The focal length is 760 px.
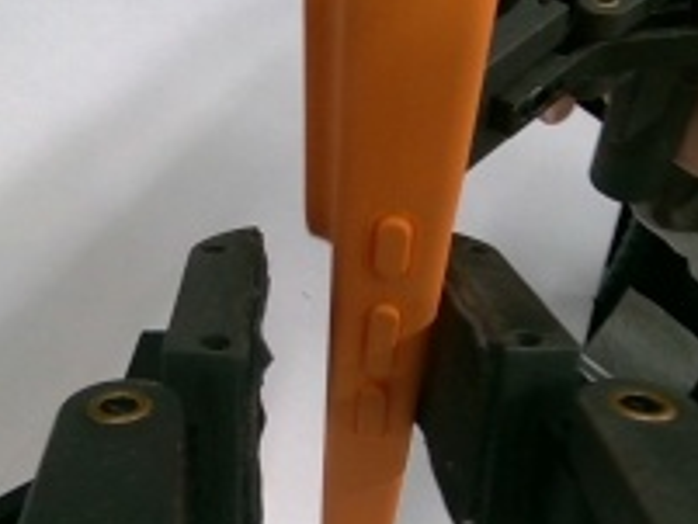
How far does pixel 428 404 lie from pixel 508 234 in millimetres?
307

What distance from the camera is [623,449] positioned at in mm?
68

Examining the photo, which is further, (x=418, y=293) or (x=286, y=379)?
(x=286, y=379)

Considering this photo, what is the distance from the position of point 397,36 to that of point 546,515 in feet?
0.177

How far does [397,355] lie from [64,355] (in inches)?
6.86

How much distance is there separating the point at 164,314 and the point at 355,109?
0.669 feet

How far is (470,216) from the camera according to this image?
0.388m

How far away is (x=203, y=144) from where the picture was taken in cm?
32.8

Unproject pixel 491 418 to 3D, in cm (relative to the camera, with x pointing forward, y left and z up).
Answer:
(8.2, -1.5, -1.7)

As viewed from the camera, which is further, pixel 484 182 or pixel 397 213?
pixel 484 182

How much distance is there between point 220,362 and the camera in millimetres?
81

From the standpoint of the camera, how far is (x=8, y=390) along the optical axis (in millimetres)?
220

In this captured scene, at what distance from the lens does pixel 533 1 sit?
150 mm

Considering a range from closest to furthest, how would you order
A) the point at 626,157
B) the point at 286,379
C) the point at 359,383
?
the point at 359,383
the point at 626,157
the point at 286,379

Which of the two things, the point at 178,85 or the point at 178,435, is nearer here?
the point at 178,435

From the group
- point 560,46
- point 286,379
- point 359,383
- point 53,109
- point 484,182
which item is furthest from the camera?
point 484,182

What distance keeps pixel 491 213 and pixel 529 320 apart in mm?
318

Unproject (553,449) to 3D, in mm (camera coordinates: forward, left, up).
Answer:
(82, -22, -20)

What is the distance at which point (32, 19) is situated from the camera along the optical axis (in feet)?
1.062

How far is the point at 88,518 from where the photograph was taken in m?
0.058

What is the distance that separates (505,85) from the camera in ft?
0.487

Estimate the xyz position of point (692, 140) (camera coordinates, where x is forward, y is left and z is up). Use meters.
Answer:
(0.248, -0.108, 0.038)
